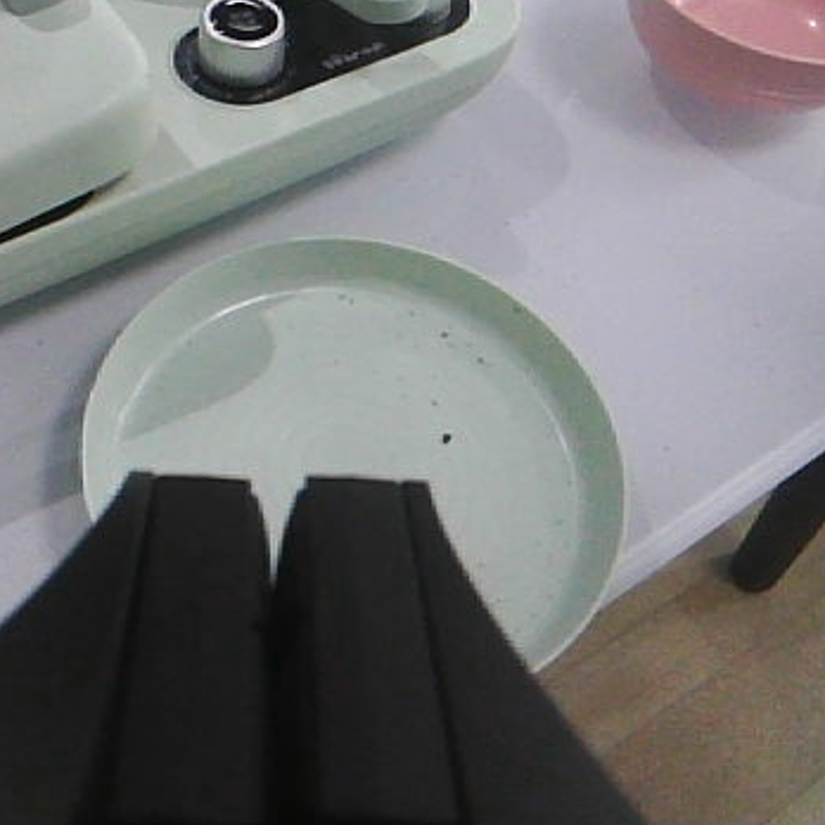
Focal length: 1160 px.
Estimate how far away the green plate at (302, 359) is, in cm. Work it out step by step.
Real span ~ 18.4 cm
Opposite edges: (121, 336), (623, 508)
Apparent span = sqrt((623 - 121)**2 + (508 - 336)**2) = 531 px
Distance = focal length * real span / apparent span = 1160 * 18.4 / 531 = 40.2 cm
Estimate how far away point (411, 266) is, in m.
0.45
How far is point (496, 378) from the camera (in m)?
0.44
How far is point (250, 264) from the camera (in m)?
0.44
